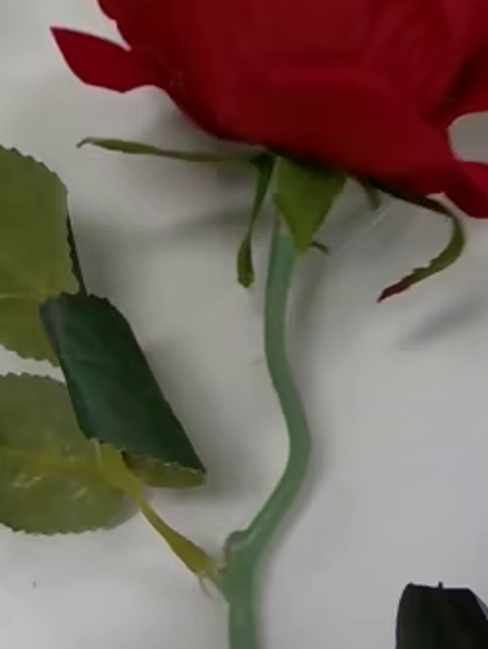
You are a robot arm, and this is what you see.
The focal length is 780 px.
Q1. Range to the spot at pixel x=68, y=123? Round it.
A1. 0.18 m

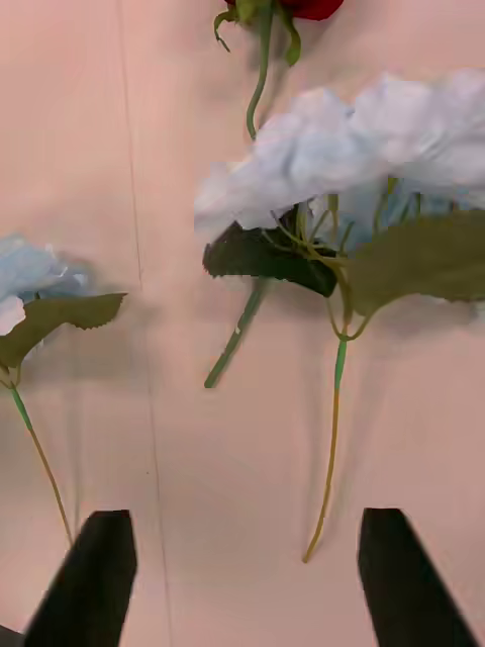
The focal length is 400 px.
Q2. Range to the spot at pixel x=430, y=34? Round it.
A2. 0.21 m

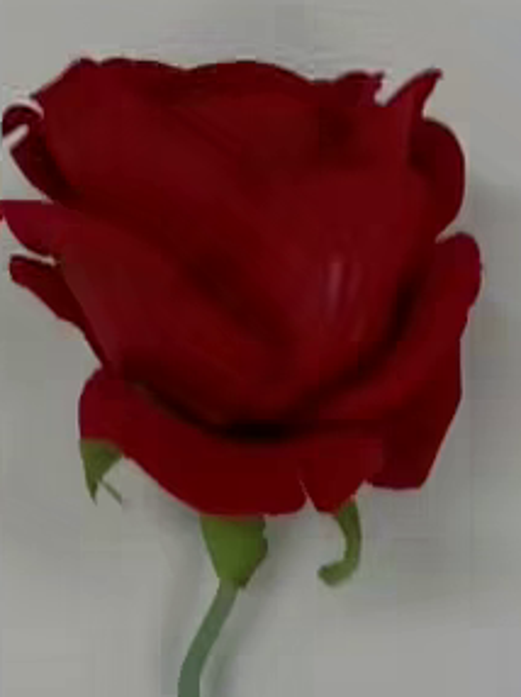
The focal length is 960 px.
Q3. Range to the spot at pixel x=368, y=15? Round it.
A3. 0.20 m

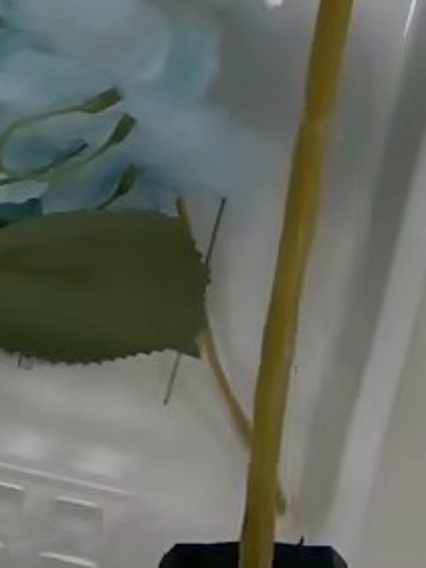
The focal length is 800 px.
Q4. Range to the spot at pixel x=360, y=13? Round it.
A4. 0.29 m

